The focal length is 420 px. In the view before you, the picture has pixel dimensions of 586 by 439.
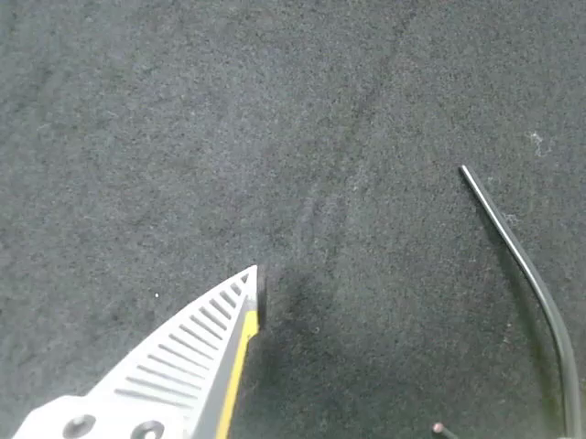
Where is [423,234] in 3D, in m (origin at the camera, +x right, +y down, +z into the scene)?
(0.054, 0.008, 0.161)

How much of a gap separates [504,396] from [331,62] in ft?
0.476

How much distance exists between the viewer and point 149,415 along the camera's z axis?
0.072 metres

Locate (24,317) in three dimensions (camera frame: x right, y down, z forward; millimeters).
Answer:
(-86, 34, 138)

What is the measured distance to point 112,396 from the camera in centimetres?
8.3

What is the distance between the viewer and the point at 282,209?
0.158 metres

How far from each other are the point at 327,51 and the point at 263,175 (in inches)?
2.58

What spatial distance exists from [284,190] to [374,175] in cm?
3.7

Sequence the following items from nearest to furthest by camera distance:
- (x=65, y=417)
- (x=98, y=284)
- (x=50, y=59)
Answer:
(x=65, y=417) → (x=98, y=284) → (x=50, y=59)

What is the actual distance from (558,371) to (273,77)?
0.156 metres

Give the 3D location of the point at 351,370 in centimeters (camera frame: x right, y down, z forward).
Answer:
(2.3, 5.4, 14.3)

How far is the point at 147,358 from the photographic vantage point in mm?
92

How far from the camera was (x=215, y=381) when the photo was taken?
8.5 centimetres

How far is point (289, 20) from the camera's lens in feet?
0.610

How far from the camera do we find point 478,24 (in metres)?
0.195

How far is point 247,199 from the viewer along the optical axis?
158 mm

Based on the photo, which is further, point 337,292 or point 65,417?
point 337,292

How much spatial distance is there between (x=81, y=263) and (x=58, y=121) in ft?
0.189

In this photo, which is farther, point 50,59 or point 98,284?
point 50,59

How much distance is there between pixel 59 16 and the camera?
6.88 inches

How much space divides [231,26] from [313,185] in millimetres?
81

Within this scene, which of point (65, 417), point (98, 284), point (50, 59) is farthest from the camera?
point (50, 59)

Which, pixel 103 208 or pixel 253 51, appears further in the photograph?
pixel 253 51
